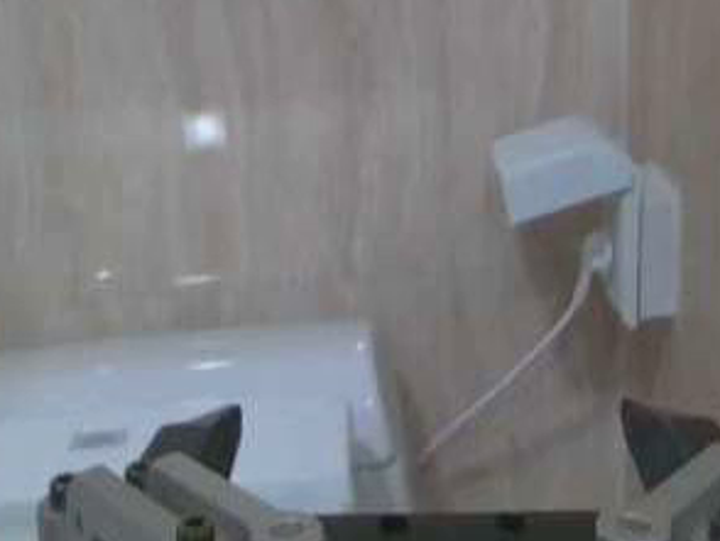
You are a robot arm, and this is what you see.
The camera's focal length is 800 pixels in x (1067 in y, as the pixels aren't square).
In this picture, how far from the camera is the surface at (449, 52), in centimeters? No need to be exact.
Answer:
76
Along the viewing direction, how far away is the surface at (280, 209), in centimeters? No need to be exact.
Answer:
79
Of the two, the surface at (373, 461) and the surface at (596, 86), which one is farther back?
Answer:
surface at (596, 86)
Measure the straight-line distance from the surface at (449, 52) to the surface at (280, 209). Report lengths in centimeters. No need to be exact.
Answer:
20
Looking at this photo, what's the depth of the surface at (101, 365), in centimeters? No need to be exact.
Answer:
70
